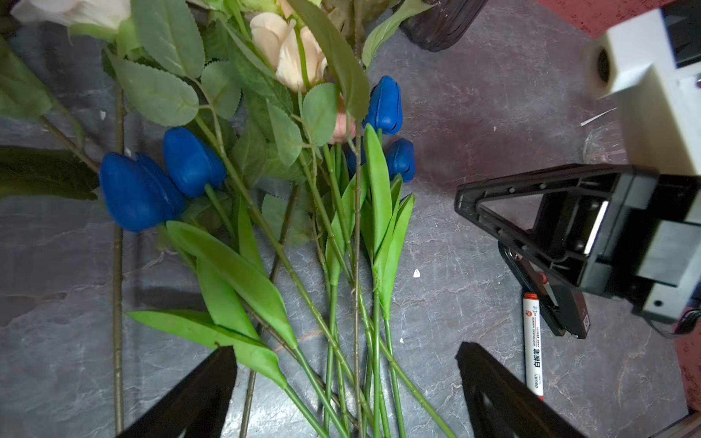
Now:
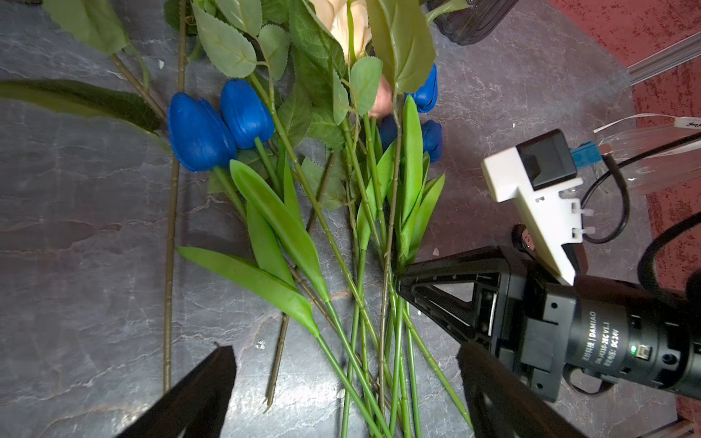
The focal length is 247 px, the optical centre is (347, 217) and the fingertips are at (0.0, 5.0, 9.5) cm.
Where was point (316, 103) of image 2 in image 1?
[270, 139]
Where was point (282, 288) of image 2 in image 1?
[240, 344]
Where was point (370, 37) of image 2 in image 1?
[325, 60]
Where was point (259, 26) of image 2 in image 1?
[201, 66]
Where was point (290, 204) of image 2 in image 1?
[247, 251]
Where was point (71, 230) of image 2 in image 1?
[10, 305]
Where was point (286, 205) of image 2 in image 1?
[241, 253]
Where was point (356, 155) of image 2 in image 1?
[317, 189]
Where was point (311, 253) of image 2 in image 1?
[273, 299]
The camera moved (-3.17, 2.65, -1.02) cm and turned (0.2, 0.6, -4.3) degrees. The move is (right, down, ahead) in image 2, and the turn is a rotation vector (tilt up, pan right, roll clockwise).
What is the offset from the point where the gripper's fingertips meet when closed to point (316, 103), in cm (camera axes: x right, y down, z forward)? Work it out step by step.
In image 1: (270, 139)
Lens distortion: small
With the camera's turn undone = (270, 139) rotated by (-0.2, -0.6, 4.3) degrees = (273, 134)
Disparity in x = 273 - 316 = -43 px
Pixels from centre = 273 - 347 = -74 px
Depth = (focal length * move right - pixels from centre * move ahead) / disparity = (247 * (-3.17) - (-74) * (-1.02)) / (-43) = (-782.99 - 75.48) / (-43) = -858.47 / (-43) = 20.0 cm
Right of the camera ~ -2.5 cm
Down from the camera ~ -8.7 cm
Offset = (right, down, depth) - fingertips = (-2.5, -8.7, 20.0) - (0.0, 5.0, 9.5) = (-2.5, -13.7, 10.5) cm
Between the fingers? no
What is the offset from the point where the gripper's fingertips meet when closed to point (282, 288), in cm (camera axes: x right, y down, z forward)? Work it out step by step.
In image 1: (240, 344)
Lens distortion: small
With the camera's turn undone = (240, 344) rotated by (-0.2, -0.6, 4.3) degrees = (227, 337)
Disparity in x = 227 - 282 = -55 px
Pixels from centre = 227 - 347 = -120 px
Depth = (focal length * move right - pixels from centre * move ahead) / disparity = (247 * (-3.17) - (-120) * (-1.02)) / (-55) = (-782.99 - 122.4) / (-55) = -905.39 / (-55) = 16.5 cm
Right of the camera ~ -4.4 cm
Down from the camera ~ 4.5 cm
Offset = (right, down, depth) - fingertips = (-4.4, 4.5, 16.5) - (0.0, 5.0, 9.5) = (-4.4, -0.5, 7.0) cm
Between the fingers? no
